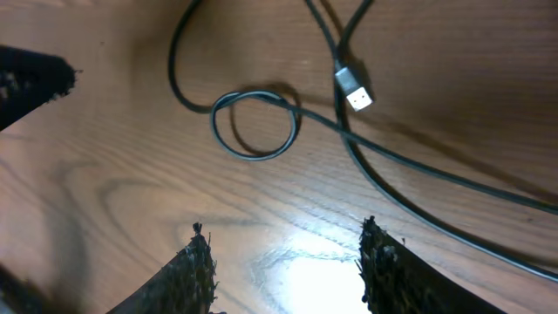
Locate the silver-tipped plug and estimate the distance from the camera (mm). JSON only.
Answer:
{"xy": [355, 90], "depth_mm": 186}

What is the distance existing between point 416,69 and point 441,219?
9.5 cm

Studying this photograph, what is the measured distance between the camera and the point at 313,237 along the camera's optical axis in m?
0.207

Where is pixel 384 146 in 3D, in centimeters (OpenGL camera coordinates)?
(7.2, 0.6, -18.7)

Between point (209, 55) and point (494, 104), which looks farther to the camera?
point (209, 55)

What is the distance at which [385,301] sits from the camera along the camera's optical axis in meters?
0.061

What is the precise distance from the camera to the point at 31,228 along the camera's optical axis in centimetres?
38.5

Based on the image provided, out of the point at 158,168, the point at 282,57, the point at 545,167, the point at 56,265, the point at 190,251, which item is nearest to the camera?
the point at 190,251

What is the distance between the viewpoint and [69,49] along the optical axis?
0.356 meters

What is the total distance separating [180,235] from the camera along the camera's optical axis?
0.265 metres

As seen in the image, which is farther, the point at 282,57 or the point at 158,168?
the point at 158,168

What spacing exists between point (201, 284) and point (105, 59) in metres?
0.327

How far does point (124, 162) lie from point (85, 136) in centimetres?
7.9

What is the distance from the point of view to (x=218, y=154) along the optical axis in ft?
0.812

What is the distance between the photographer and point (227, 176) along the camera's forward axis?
9.53 inches

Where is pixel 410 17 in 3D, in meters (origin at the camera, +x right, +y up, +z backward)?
(0.087, 0.090, -0.182)

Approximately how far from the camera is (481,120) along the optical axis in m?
0.164

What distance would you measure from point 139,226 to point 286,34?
0.771ft
